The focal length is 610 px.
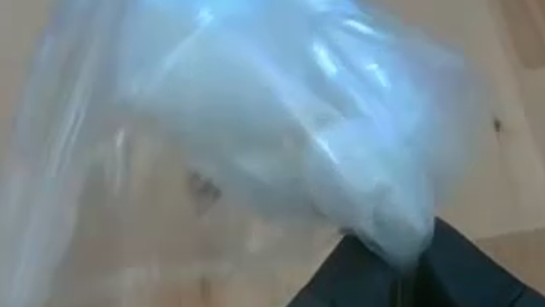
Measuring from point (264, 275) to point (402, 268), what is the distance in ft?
0.548

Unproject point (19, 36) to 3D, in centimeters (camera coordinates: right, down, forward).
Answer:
(-14.1, -6.7, 36.2)

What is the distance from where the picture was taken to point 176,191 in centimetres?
27.9

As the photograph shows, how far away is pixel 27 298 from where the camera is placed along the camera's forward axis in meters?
0.271

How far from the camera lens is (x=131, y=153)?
29.7 cm

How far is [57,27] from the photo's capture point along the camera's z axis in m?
0.357

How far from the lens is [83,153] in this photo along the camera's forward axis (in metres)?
0.305

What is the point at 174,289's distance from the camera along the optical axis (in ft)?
0.836

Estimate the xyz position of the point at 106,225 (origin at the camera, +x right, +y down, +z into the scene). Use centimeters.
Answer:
(-7.1, 3.1, 28.0)

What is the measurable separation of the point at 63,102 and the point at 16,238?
7.4cm

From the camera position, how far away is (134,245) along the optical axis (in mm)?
271

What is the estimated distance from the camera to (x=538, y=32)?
0.269m

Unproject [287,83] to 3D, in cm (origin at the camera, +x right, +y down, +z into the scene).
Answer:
(0.3, -1.3, 11.6)

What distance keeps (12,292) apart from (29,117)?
94 mm

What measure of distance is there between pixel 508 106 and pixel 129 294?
17.7 cm

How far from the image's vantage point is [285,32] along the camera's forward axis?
12.5 centimetres
